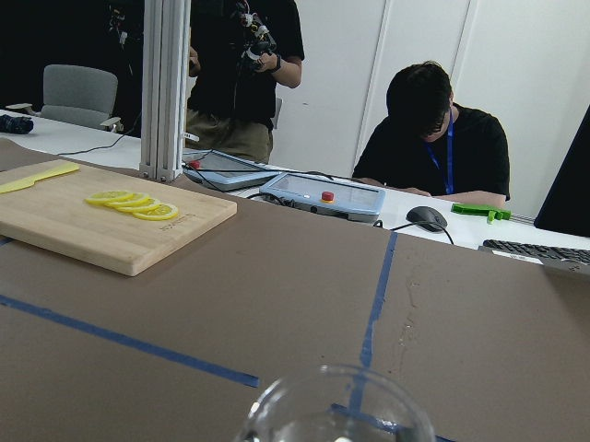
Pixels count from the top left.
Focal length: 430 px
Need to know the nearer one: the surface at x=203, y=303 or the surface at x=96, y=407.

surface at x=96, y=407

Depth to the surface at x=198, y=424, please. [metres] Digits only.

0.272

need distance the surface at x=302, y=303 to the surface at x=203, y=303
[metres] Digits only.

0.098

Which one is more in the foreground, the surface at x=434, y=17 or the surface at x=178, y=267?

surface at x=178, y=267

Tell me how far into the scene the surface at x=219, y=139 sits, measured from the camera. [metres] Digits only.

1.727

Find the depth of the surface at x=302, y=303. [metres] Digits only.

0.427

